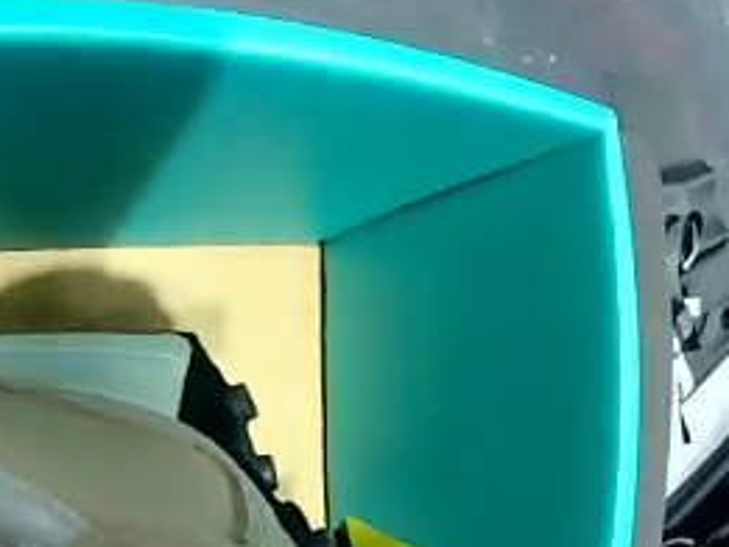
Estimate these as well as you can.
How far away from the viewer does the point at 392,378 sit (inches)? I'd say 7.4 in.
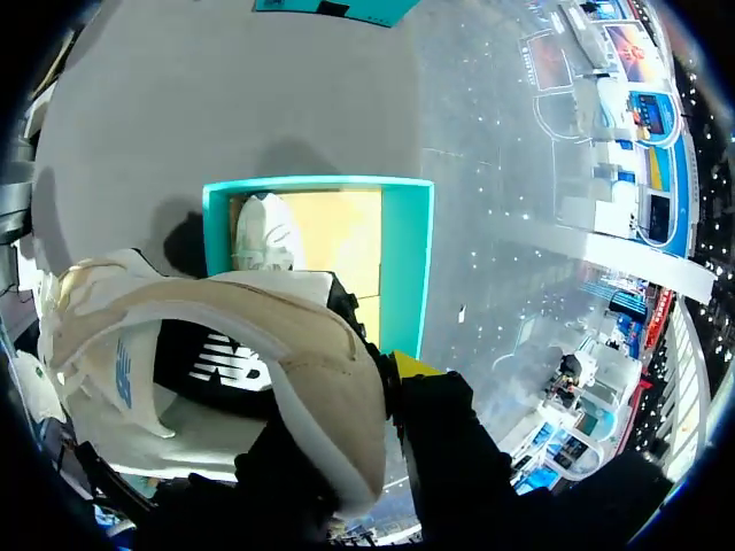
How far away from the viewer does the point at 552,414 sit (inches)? I'd say 127.9 in.
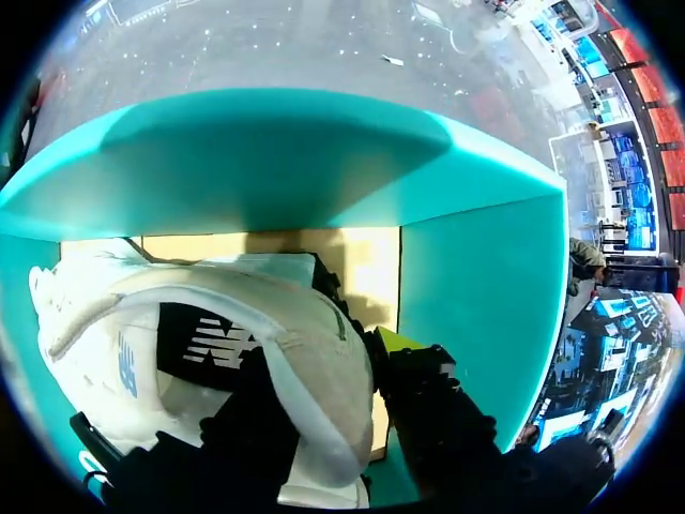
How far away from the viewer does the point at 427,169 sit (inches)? I'd say 2.0 in.
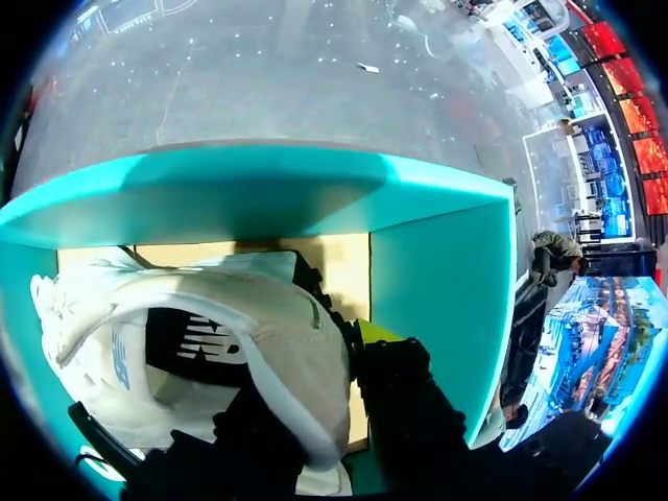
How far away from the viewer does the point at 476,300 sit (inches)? I'd say 3.5 in.
